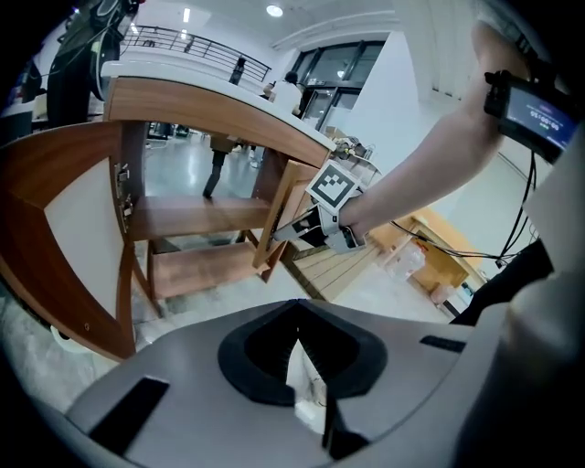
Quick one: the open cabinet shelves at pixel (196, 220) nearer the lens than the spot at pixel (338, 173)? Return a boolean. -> False
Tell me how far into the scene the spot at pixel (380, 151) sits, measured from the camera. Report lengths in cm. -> Roughly 198.9 centimetres from the viewpoint.
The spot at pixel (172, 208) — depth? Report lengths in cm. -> Roughly 36.1 centimetres.
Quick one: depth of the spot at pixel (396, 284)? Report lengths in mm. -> About 1353 millimetres from the camera.
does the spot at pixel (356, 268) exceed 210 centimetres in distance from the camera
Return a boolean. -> False
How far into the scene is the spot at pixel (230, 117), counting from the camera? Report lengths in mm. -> The depth is 211 millimetres.
